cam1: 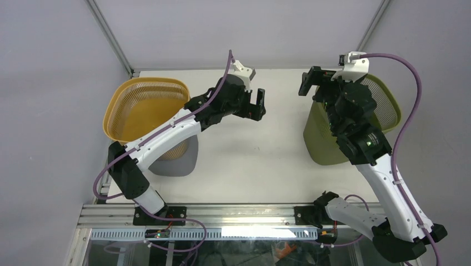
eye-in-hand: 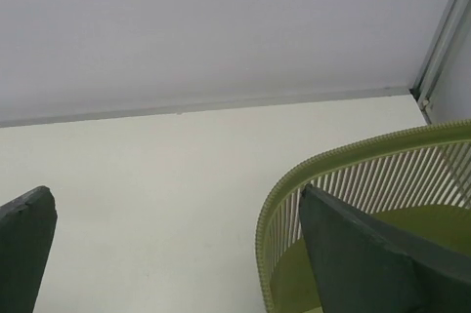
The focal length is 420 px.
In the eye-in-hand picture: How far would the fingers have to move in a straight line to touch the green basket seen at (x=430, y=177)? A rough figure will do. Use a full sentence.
The distance separating the green basket seen at (x=430, y=177) from the fingertips is 32 cm.

